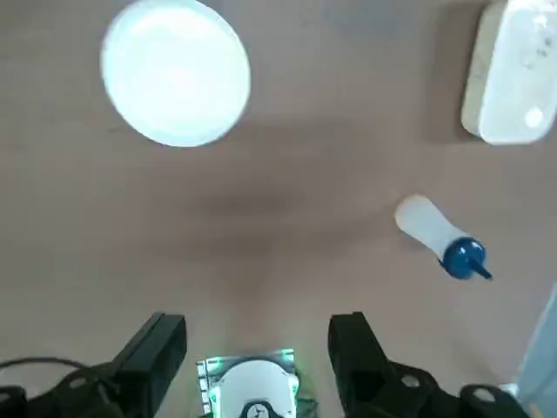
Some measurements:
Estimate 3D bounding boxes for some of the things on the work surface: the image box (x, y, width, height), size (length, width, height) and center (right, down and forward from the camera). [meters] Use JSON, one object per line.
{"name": "white bottle with blue cap", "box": [395, 195, 97, 85], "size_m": [0.055, 0.054, 0.168], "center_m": [0.239, 0.036, 0.516]}
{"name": "white plastic container", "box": [395, 195, 74, 65], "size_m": [0.063, 0.026, 0.127], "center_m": [0.230, 0.018, 0.529]}

